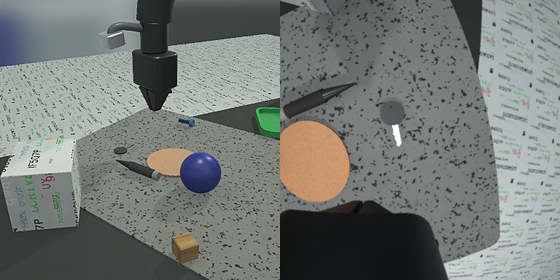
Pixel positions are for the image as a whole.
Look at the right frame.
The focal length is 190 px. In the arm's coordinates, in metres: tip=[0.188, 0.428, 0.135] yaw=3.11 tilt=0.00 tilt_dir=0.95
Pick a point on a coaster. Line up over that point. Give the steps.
Coaster: at (312, 161)
Going straight down, the gripper lands at: (373, 174)
Gap right in the picture: about -0.073 m
Gap up in the picture: about 0.019 m
Picture right, in the arm's axes = (cos(yaw), sin(yaw)) = (cos(3.11), sin(3.11)) = (-1.000, 0.032)
Picture up, in the arm's axes = (-sin(yaw), cos(yaw)) = (-0.032, -1.000)
Move = gap right * picture right + gap up * picture up = -0.073 * (-1.000, 0.032) + 0.019 * (-0.032, -1.000) = (0.072, -0.021) m
New position = tip + move = (0.188, 0.428) + (0.072, -0.021) = (0.260, 0.407) m
Distance to move = sqrt(0.072^2 + (-0.021)^2) = 0.075 m
Lined up before moving (within 0.02 m)? 0.075 >= 0.02, so no
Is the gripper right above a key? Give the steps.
Key: at (393, 117)
Going straight down, the gripper lands at: (373, 174)
Gap right in the picture: about 0.026 m
Gap up in the picture: about 0.066 m
Picture right, in the arm's axes = (cos(yaw), sin(yaw)) = (cos(3.11), sin(3.11)) = (-1.000, 0.032)
Picture up, in the arm's axes = (-sin(yaw), cos(yaw)) = (-0.032, -1.000)
Move = gap right * picture right + gap up * picture up = 0.026 * (-1.000, 0.032) + 0.066 * (-0.032, -1.000) = (-0.028, -0.065) m
New position = tip + move = (0.188, 0.428) + (-0.028, -0.065) = (0.160, 0.363) m
Distance to move = sqrt((-0.028)^2 + (-0.065)^2) = 0.071 m
Lined up (within 0.02 m)? 0.071 >= 0.02, so no
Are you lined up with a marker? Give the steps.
Marker: at (311, 101)
Going straight down, the gripper lands at: (373, 174)
Gap right in the picture: about -0.063 m
Gap up in the picture: about 0.089 m
Picture right, in the arm's axes = (cos(yaw), sin(yaw)) = (cos(3.11), sin(3.11)) = (-1.000, 0.032)
Picture up, in the arm's axes = (-sin(yaw), cos(yaw)) = (-0.032, -1.000)
Move = gap right * picture right + gap up * picture up = -0.063 * (-1.000, 0.032) + 0.089 * (-0.032, -1.000) = (0.060, -0.091) m
New position = tip + move = (0.188, 0.428) + (0.060, -0.091) = (0.248, 0.337) m
Distance to move = sqrt(0.060^2 + (-0.091)^2) = 0.109 m
Lined up (within 0.02 m)? 0.109 >= 0.02, so no
